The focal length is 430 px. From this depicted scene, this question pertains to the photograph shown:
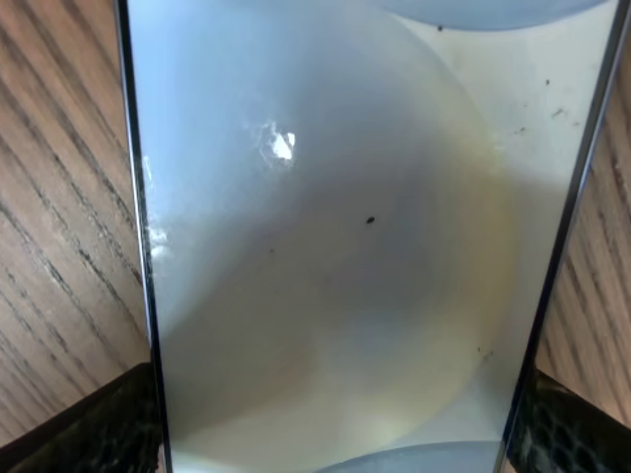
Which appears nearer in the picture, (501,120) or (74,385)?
(501,120)

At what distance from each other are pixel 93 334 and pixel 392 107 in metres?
0.083

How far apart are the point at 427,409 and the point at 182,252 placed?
0.059 m

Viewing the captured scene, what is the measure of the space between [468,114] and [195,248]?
0.055m

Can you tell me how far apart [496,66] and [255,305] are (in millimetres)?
61

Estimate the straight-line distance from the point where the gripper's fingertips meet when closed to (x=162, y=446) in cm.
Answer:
4.1

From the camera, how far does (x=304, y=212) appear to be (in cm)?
7.9

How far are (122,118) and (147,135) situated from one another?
0.010 meters

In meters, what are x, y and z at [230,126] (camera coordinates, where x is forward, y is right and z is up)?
(0.075, -0.015, 0.019)

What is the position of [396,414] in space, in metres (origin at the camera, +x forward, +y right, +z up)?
(0.088, 0.017, -0.037)

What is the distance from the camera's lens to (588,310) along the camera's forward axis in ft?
0.288

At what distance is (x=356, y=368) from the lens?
86 millimetres

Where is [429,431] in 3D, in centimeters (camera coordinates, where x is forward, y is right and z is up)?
(8.9, 2.4, -4.1)

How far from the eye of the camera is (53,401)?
0.110 meters

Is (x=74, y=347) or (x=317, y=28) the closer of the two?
(x=317, y=28)

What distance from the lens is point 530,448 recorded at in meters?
0.083

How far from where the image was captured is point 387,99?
71 mm

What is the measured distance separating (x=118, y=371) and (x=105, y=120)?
0.192ft

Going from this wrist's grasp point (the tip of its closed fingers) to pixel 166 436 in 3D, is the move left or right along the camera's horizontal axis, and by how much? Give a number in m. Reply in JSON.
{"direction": "left", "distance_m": 0.038}

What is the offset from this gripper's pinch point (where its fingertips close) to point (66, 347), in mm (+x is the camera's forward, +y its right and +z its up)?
(9, -64, 8)

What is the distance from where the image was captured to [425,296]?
0.081 metres

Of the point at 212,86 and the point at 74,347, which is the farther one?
the point at 74,347

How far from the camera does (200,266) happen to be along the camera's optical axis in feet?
0.275

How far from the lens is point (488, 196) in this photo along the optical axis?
76mm
